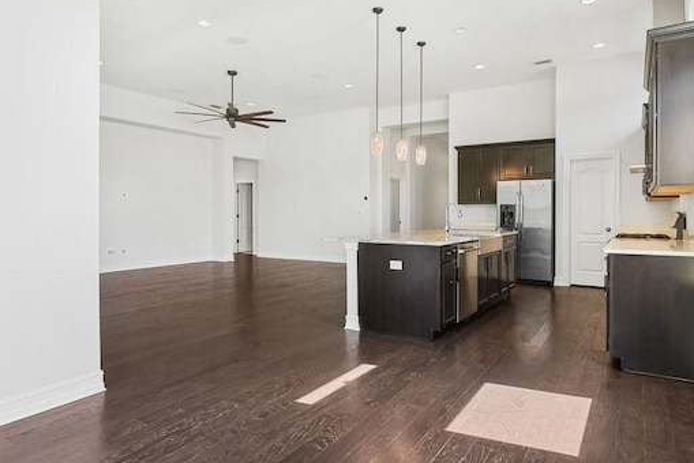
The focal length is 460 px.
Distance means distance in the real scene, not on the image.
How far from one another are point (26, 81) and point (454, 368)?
132 inches

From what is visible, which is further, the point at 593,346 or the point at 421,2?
the point at 421,2

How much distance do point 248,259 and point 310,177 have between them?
8.21 feet

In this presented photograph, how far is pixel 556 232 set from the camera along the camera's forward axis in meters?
7.30

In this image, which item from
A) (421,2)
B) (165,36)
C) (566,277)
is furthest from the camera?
(566,277)

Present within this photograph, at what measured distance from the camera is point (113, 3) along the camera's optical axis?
5080 mm

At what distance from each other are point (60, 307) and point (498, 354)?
316 cm

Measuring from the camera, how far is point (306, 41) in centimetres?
620

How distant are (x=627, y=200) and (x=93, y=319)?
690 centimetres

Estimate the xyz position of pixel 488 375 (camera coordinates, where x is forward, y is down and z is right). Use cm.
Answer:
(333, 103, 102)

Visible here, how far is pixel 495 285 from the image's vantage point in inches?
219

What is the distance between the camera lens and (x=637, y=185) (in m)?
6.58

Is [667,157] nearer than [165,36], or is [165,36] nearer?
[667,157]

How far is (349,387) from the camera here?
316 cm

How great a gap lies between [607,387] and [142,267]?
29.1ft

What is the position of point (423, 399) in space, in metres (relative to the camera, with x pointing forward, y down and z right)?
(2.93, 1.05, 0.48)

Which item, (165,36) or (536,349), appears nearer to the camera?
(536,349)

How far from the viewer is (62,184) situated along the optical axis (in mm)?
2922

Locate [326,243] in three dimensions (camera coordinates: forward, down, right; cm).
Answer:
(1102, 26, -47)

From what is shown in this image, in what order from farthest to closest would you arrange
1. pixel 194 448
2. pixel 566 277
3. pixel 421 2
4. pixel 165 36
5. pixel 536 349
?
pixel 566 277 → pixel 165 36 → pixel 421 2 → pixel 536 349 → pixel 194 448

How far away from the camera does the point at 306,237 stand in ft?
37.1

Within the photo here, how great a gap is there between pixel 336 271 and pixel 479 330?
4815mm

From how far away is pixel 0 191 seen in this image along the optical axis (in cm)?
266
